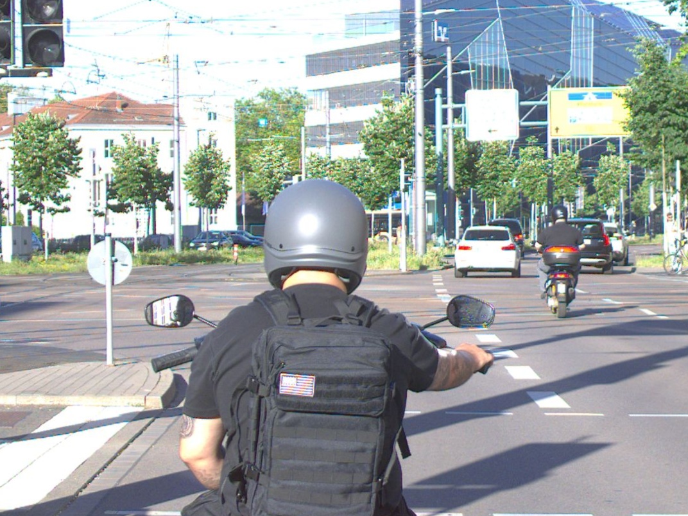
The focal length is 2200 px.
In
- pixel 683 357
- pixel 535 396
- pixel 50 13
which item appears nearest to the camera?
pixel 50 13

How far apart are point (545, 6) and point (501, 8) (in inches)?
34.7

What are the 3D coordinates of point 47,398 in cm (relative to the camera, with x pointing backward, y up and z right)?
(-1715, -108, -230)

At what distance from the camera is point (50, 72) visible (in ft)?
46.1

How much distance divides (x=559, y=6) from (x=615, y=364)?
21517 mm

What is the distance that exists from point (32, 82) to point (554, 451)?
13.6 feet

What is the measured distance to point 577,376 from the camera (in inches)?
832

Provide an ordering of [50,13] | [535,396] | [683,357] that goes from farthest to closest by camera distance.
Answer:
[683,357], [535,396], [50,13]

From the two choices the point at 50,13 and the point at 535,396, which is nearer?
the point at 50,13

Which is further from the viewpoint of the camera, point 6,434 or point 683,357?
point 683,357

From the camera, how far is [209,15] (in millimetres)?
47588

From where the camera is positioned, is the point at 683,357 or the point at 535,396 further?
the point at 683,357

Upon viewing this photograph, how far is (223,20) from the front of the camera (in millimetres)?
44066

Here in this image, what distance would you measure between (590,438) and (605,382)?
488cm

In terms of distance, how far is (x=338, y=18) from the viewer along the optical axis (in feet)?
139

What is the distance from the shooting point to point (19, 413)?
655 inches

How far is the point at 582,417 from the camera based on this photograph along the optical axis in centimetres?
1701

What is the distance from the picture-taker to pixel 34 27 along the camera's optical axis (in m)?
13.8

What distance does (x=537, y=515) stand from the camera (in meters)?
11.3

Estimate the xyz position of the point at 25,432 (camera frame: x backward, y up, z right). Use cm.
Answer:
(-1538, -121, -222)

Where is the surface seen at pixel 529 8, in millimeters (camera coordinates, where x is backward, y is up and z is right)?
(-43308, 4900, 3651)

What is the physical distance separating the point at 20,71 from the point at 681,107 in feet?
202

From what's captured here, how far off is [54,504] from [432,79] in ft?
207
